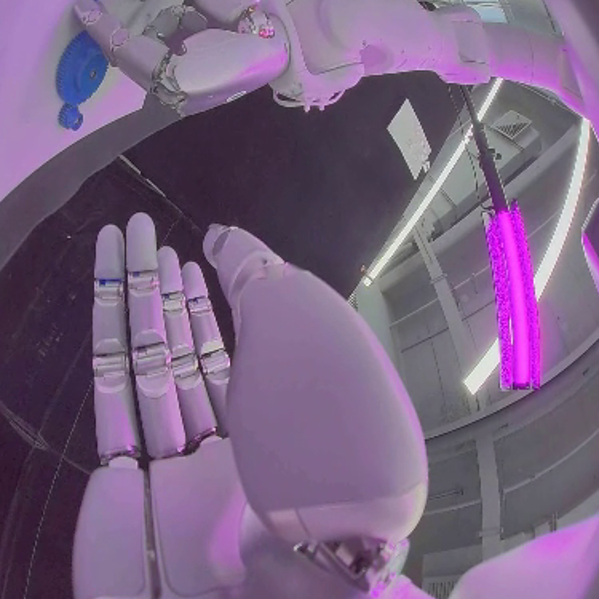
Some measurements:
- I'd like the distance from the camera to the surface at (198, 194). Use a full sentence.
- The surface at (198, 194) lies at roughly 32 inches from the camera.
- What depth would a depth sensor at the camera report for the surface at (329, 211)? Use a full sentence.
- Measured from the camera, the surface at (329, 211) is 40 inches away.
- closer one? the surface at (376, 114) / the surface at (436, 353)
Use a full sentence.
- Of the two, the surface at (376, 114) and the surface at (436, 353), the one nearest the camera is the surface at (376, 114).
